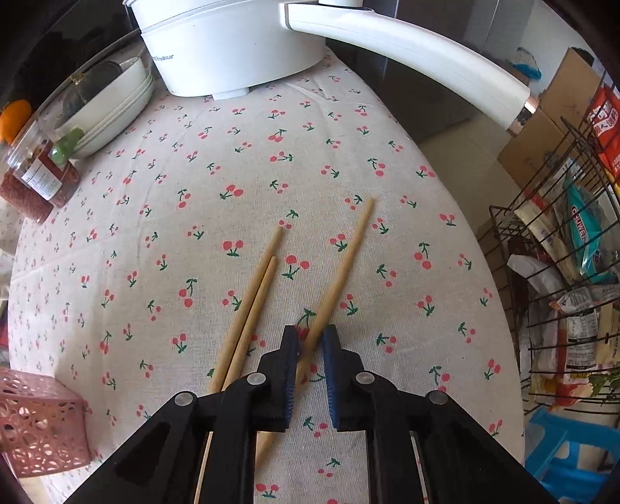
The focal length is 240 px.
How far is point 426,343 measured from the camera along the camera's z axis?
121 mm

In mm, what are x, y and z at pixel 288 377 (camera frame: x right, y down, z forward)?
(-9, 39, 82)

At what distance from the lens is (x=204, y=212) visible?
0.497 ft

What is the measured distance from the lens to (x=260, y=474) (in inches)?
3.83

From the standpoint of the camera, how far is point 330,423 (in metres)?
0.109

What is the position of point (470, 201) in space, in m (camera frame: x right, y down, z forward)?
(0.423, -0.191, 0.514)

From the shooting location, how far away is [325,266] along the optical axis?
0.138 m

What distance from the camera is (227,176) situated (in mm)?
161

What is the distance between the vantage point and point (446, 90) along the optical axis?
0.377 metres

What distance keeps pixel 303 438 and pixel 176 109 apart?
33.3 cm

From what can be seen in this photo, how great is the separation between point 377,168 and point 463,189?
1.739ft

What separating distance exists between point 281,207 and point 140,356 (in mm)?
138

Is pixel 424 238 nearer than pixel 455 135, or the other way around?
pixel 424 238

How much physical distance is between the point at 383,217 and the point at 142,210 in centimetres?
18.5

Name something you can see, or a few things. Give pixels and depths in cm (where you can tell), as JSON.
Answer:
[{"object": "cherry-print tablecloth", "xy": [193, 202], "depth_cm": 15.4}, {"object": "pink basket", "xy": [37, 422]}]

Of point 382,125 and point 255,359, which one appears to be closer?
point 255,359

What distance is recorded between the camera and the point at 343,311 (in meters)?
0.129

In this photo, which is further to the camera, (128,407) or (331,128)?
(331,128)
